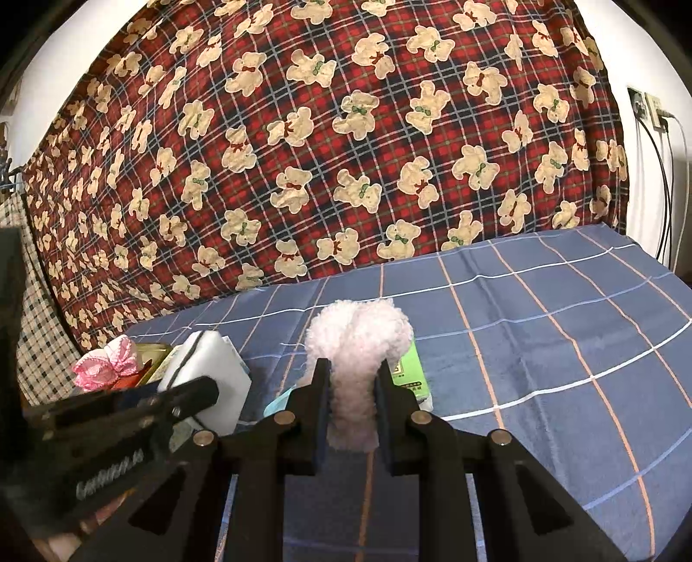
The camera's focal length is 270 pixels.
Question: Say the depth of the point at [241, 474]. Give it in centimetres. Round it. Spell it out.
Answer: Five centimetres.

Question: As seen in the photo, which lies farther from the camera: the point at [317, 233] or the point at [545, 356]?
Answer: The point at [317, 233].

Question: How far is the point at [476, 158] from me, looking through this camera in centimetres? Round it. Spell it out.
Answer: Thirty-two centimetres.

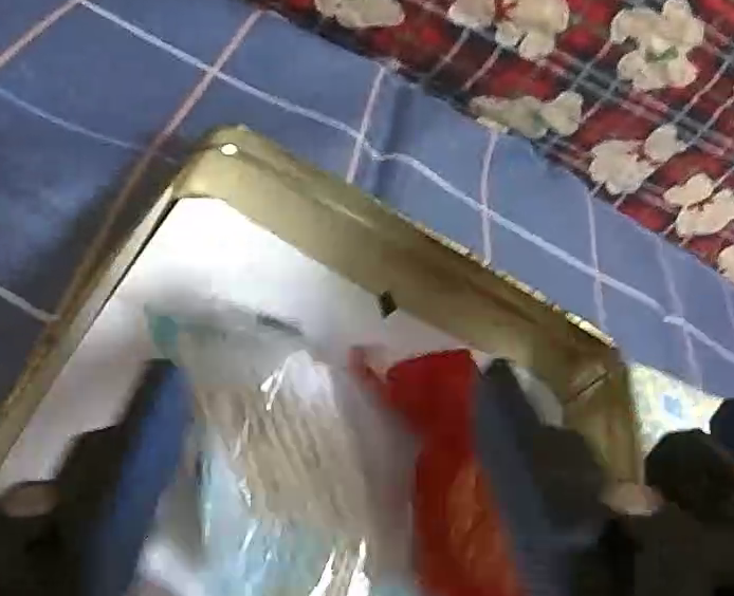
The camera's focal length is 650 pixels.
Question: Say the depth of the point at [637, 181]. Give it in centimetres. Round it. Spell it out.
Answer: Forty-seven centimetres.

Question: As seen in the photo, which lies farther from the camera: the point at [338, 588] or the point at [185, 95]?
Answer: The point at [185, 95].

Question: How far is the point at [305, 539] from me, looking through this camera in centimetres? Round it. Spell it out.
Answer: Seventeen centimetres.

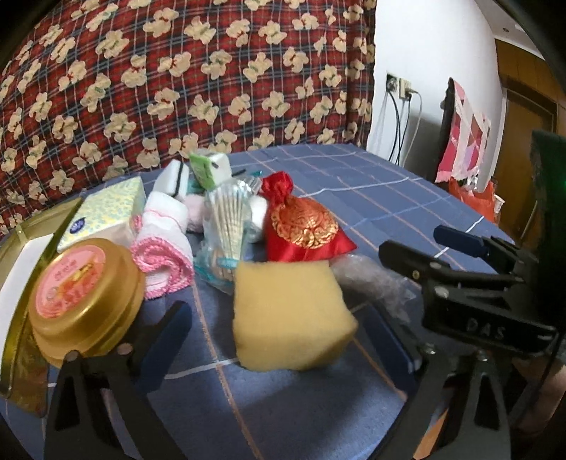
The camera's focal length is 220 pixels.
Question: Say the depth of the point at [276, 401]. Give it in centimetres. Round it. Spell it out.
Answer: Ten centimetres.

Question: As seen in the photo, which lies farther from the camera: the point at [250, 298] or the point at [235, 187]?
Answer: The point at [235, 187].

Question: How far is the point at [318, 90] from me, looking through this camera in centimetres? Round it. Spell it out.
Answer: Forty-nine centimetres.

